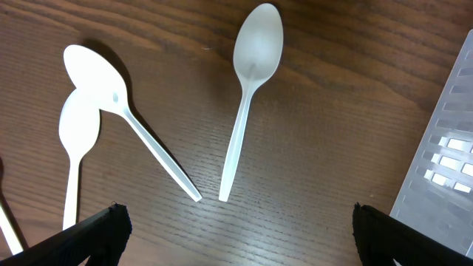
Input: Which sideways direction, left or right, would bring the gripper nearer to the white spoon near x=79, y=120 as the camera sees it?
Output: left
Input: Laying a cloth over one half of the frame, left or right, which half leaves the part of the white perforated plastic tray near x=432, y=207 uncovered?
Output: left
